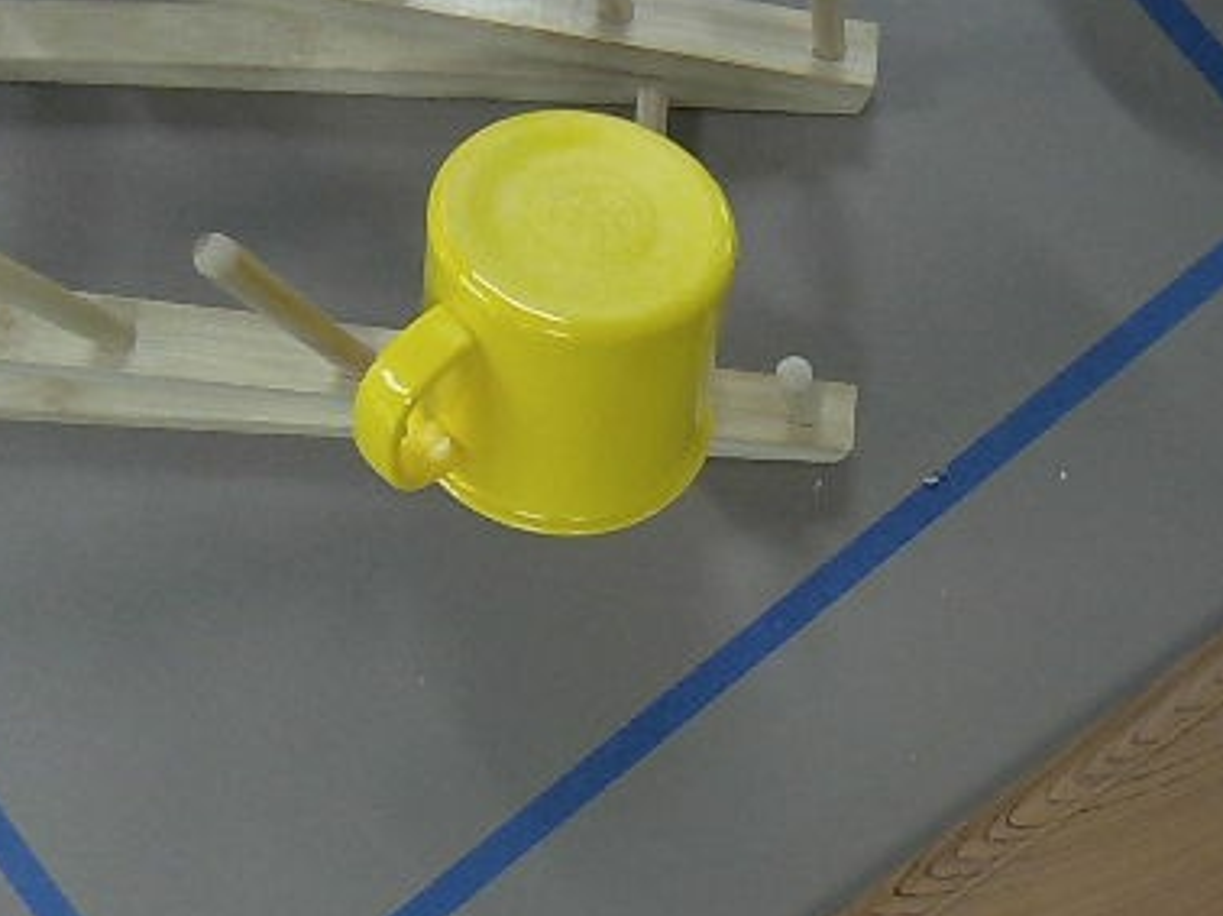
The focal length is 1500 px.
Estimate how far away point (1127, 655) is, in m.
0.40
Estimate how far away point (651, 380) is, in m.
0.32
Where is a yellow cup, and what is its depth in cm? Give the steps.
Position in the image: (545, 386)
Opposite edges: (498, 521), (635, 123)
Size in pixels = √((635 − 498)² + (521 − 123)²) = 421 px
True size ≈ 9.5 cm
Distance = focal length × true size ÷ size in pixels = 1500 × 9.5 ÷ 421 = 33.8 cm
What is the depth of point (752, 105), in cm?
42.0
